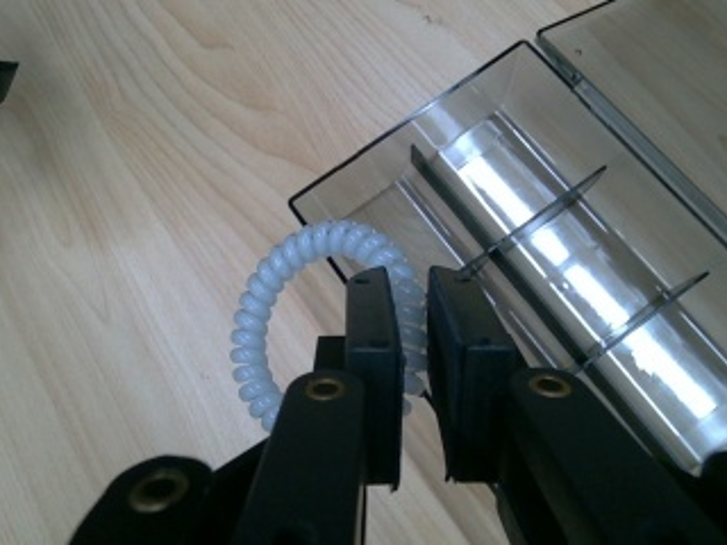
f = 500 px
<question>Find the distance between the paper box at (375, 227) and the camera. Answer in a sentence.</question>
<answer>The camera can't see the paper box from here.</answer>
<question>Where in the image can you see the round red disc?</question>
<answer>I can't find the round red disc in this picture.</answer>
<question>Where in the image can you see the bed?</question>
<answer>I don't see the bed anywhere in the frame.</answer>
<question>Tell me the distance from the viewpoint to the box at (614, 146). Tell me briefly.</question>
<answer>Roughly 7.8 in.</answer>
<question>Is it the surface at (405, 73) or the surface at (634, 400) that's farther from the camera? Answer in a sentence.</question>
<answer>That's the surface at (405, 73).</answer>
